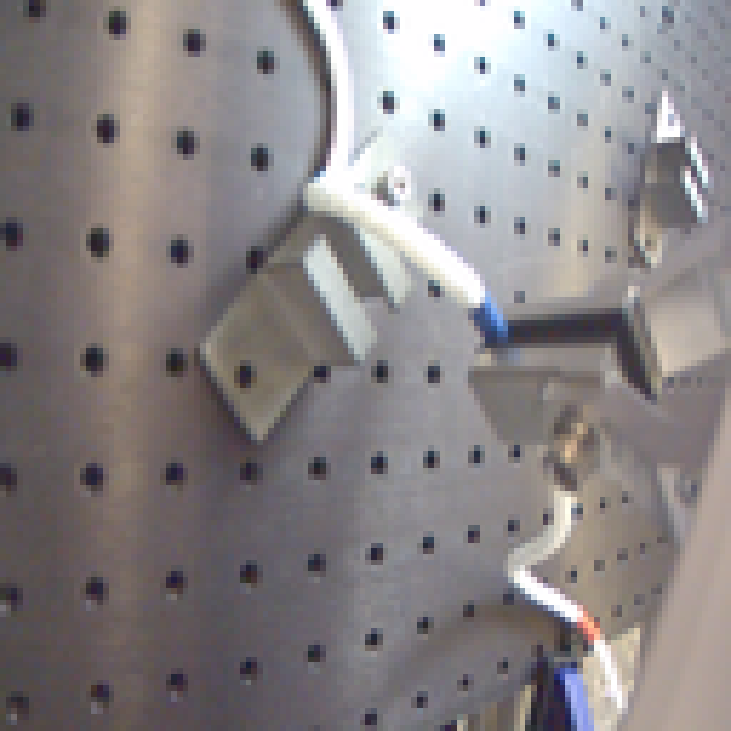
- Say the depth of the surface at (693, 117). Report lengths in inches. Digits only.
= 14
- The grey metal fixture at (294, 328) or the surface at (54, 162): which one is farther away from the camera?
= grey metal fixture at (294, 328)
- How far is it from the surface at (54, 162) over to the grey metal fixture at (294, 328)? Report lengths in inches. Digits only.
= 3
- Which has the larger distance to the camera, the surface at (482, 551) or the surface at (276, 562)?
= surface at (482, 551)
